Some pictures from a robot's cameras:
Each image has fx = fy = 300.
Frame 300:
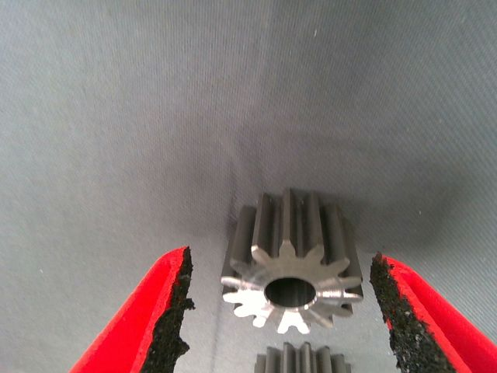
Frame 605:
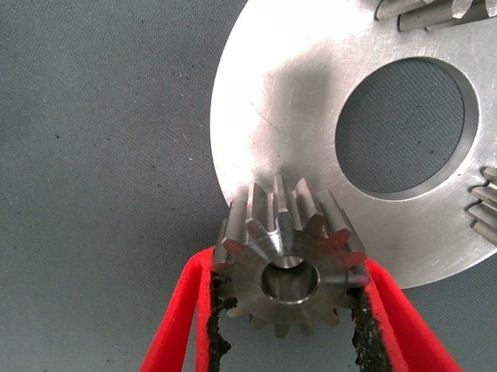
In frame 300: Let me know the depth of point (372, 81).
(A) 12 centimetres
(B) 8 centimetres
(B) 8 centimetres
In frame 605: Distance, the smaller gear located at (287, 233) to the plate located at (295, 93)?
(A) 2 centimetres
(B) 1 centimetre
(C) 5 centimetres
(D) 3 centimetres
(C) 5 centimetres
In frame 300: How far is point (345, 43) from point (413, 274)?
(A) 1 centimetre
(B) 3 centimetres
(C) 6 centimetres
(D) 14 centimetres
(C) 6 centimetres
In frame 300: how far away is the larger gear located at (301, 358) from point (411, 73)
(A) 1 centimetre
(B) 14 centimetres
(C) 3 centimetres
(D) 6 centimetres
(B) 14 centimetres
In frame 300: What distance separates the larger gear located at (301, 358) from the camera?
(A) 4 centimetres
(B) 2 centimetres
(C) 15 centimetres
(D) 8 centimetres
(C) 15 centimetres
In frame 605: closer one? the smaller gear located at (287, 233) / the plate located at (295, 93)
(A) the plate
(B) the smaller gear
(B) the smaller gear
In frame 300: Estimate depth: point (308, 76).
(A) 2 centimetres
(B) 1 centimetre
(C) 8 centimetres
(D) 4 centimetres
(C) 8 centimetres
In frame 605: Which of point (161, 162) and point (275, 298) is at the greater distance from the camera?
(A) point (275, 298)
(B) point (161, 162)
(B) point (161, 162)
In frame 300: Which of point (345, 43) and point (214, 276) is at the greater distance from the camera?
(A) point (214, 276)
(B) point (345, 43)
(A) point (214, 276)
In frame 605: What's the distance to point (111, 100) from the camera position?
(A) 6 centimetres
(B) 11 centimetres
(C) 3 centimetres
(B) 11 centimetres
